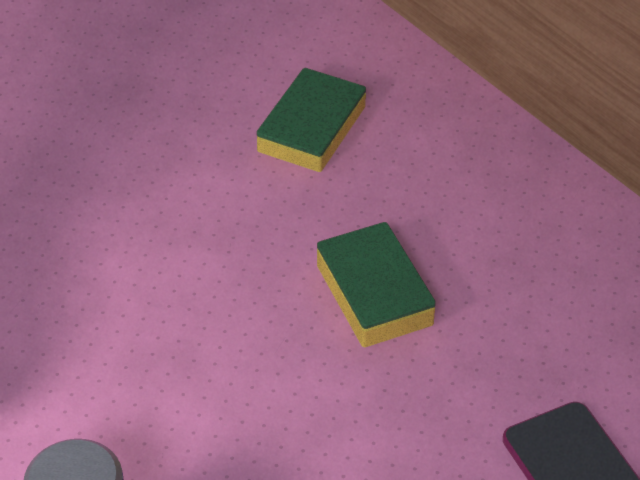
<question>How far does the spot at pixel (189, 293) sit from the sponge at (375, 284)?</question>
<answer>about 0.16 m</answer>
<question>what is distance between the spot at pixel (552, 471) and the spot at pixel (596, 113)</question>
<answer>about 0.36 m</answer>
<question>Could you check which is nearer to the camera, the spot at pixel (497, 226) or the spot at pixel (552, 471)?</question>
<answer>the spot at pixel (552, 471)</answer>
<question>Guess how far the sponge at (375, 284) is from the lens.</question>
<answer>about 1.26 m</answer>
<question>Depth estimate for the spot at pixel (596, 113), please.</question>
<answer>about 1.36 m</answer>
<question>How far away does the spot at pixel (476, 394) sit from the point where this was shot?</question>
<answer>about 1.22 m</answer>
<question>between the spot at pixel (531, 406) and the spot at pixel (508, 77) which is further from camera</question>
<answer>the spot at pixel (508, 77)</answer>
